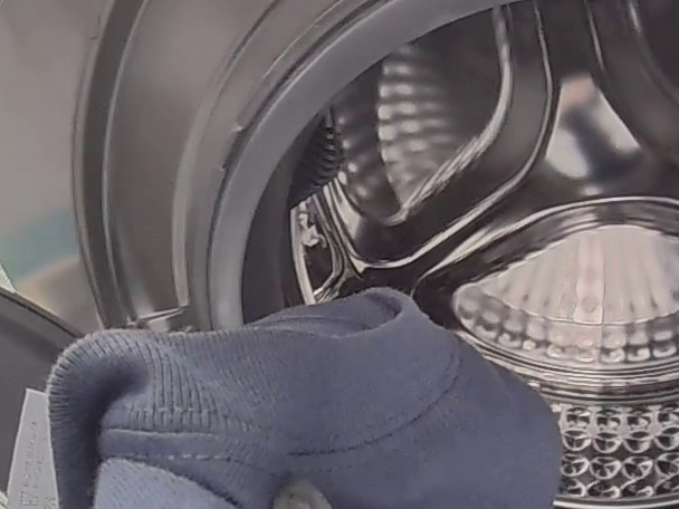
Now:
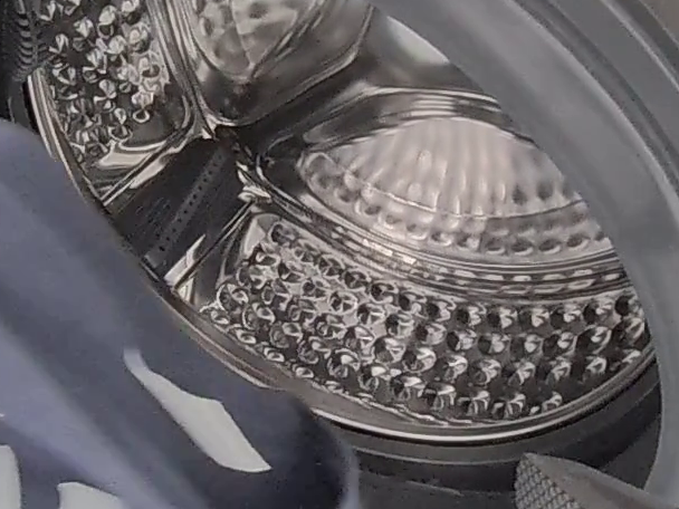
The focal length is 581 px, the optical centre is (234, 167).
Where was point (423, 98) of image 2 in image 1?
[570, 215]
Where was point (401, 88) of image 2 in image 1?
[552, 208]
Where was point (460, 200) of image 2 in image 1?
[622, 314]
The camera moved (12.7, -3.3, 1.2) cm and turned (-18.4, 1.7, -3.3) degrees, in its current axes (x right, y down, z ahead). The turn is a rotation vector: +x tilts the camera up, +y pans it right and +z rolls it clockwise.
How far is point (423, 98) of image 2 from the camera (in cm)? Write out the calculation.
In image 1: (570, 215)
Lens distortion: too large to triangulate
Depth: about 41.7 cm
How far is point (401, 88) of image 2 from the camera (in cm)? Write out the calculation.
In image 1: (552, 208)
Lens distortion: too large to triangulate
Depth: about 42.3 cm
